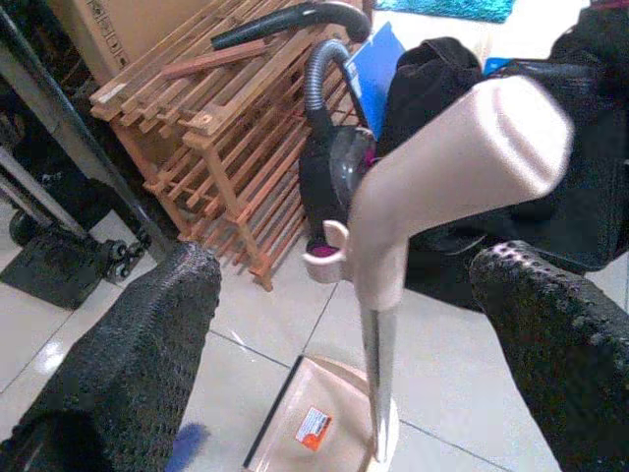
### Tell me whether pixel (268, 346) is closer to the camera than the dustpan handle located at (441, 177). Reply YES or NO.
NO

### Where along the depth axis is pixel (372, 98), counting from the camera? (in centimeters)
76.5 cm

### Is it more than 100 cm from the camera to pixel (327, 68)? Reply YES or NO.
NO

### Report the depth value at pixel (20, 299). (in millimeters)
1005 mm

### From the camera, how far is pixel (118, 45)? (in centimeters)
68.5 cm

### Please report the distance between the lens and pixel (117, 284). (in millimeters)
989 mm

